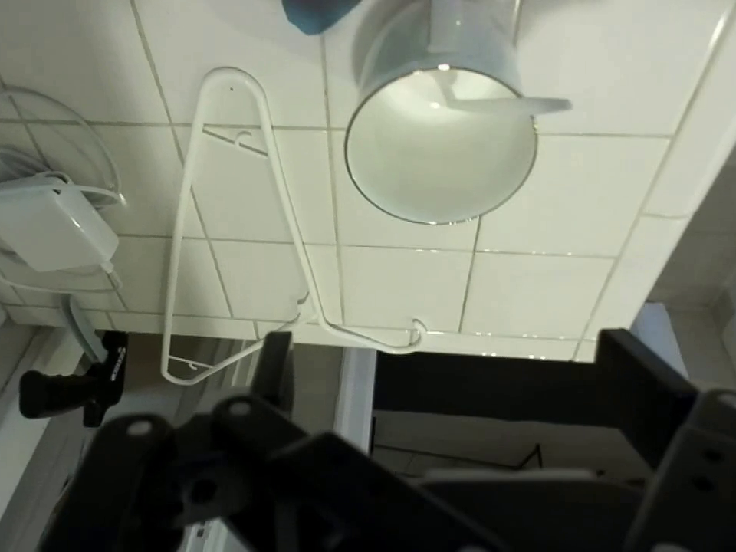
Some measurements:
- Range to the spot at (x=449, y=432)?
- 2323 mm
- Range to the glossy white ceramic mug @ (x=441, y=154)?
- 324 mm
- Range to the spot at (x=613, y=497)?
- 93 mm
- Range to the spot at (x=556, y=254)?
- 449 mm
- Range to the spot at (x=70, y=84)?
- 371 mm
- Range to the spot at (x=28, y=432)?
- 567 mm
